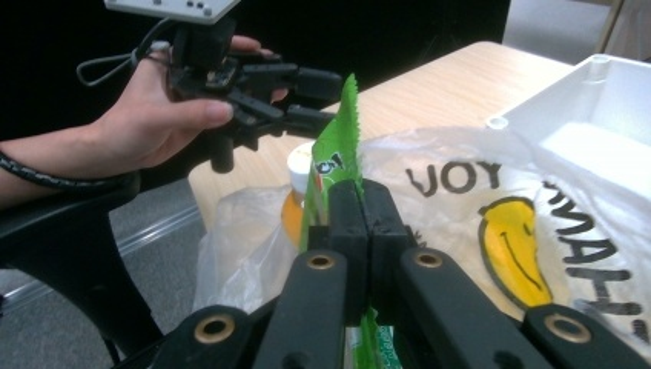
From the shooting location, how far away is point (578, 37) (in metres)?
1.773

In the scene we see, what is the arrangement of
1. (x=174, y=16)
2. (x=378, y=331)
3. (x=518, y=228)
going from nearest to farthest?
(x=378, y=331), (x=174, y=16), (x=518, y=228)

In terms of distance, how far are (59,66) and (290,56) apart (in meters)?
0.709

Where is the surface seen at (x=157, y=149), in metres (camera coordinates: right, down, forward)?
(-0.145, -0.030, 0.287)

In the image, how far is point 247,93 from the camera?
301 mm

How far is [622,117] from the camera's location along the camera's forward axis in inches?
14.82

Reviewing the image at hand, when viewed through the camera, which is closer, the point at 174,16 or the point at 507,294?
the point at 174,16

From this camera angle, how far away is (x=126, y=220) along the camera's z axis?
146.1cm

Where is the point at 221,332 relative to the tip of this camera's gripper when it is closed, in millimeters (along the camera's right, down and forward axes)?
(-26, 18, -57)

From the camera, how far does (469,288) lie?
0.203 feet

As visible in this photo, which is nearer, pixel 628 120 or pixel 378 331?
pixel 378 331

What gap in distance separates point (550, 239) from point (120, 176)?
0.360 metres

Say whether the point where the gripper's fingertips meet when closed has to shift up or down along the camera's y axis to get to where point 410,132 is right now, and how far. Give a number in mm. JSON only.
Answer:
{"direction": "up", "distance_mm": 45}

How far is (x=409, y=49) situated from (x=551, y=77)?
1062mm

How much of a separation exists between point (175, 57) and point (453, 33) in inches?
57.44

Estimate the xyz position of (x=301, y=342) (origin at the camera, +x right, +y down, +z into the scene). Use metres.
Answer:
(-0.004, 0.024, 0.050)

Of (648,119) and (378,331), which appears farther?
(648,119)

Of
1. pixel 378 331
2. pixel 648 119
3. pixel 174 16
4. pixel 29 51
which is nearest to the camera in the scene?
pixel 378 331

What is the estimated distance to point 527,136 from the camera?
377mm

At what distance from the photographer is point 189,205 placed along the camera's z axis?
1.468 m

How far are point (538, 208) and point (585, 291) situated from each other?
0.070m

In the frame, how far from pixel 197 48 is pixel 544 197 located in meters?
0.272

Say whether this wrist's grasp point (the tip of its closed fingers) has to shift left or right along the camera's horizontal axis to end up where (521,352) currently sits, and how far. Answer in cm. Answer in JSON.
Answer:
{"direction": "right", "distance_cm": 1.9}

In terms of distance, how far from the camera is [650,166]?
34.6 cm

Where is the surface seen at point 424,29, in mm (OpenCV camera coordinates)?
(430, -672, 1440)

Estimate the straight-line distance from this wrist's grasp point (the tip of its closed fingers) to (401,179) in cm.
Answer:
17.2

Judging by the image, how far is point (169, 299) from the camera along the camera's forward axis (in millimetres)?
1146
